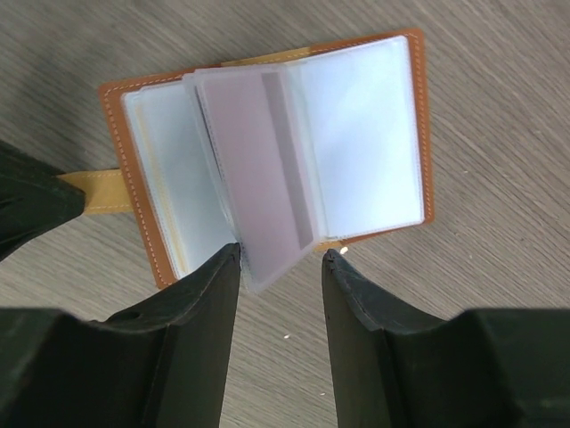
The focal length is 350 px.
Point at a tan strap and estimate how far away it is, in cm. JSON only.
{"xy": [103, 187], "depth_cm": 17.3}
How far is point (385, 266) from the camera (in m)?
0.21
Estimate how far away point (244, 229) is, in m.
0.15
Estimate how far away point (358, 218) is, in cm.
18.6
